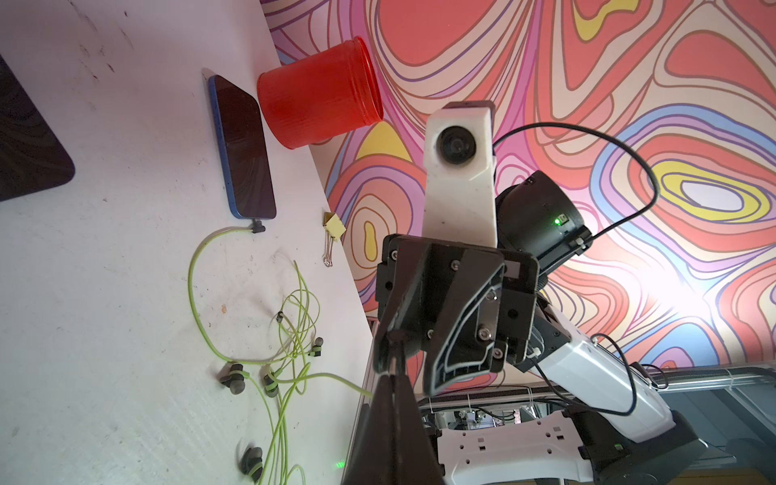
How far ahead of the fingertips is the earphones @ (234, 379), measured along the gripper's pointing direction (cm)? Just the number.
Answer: 10.1
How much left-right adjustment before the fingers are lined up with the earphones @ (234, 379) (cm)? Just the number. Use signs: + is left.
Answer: 13.9
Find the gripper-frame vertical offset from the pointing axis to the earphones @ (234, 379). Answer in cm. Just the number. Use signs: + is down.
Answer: 12.6
